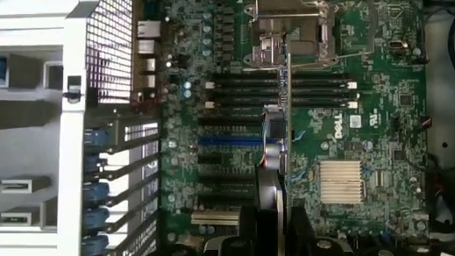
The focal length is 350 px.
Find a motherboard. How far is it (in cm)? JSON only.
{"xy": [360, 119], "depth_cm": 37.0}
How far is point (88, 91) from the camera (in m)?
0.24
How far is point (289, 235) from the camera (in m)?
0.12
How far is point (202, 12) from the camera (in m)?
0.39
